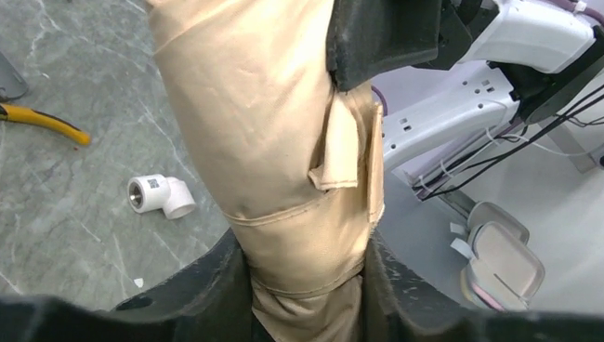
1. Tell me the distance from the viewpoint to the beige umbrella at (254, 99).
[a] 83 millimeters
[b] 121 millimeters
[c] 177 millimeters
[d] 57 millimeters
[a] 83 millimeters
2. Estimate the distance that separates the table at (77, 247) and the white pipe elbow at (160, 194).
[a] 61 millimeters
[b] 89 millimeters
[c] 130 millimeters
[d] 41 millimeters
[b] 89 millimeters
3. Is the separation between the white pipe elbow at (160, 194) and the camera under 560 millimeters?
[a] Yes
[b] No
[a] Yes
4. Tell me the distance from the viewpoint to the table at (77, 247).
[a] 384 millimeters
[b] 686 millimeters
[a] 384 millimeters
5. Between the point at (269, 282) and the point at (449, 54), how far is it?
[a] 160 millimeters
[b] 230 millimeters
[b] 230 millimeters
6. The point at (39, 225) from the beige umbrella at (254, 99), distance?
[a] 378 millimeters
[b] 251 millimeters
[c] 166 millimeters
[a] 378 millimeters
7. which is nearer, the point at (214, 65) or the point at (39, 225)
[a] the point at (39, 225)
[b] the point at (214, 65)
[b] the point at (214, 65)
